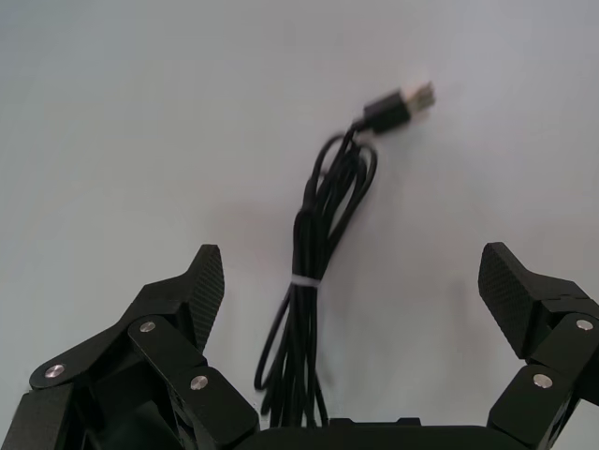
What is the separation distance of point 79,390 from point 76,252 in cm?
14.0

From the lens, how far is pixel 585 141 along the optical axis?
159 mm

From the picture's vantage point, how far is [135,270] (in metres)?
0.20

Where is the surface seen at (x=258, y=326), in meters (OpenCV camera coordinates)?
(-0.018, 0.046, 0.186)

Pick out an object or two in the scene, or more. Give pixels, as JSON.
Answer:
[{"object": "cord", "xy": [315, 272]}]

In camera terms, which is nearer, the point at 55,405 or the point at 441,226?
the point at 55,405

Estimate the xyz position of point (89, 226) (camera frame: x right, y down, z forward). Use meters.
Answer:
(-0.106, 0.001, 0.211)

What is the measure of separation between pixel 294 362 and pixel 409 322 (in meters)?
0.05

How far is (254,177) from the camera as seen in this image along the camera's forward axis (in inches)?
7.55

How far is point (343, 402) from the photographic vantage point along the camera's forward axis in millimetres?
175

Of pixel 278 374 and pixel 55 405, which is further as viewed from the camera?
pixel 278 374

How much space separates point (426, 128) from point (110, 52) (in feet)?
0.54

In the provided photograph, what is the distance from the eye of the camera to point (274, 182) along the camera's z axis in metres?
0.19

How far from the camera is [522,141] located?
0.541 feet

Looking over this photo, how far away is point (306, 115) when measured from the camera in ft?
0.62

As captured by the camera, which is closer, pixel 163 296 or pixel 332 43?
pixel 163 296

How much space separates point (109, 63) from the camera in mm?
215
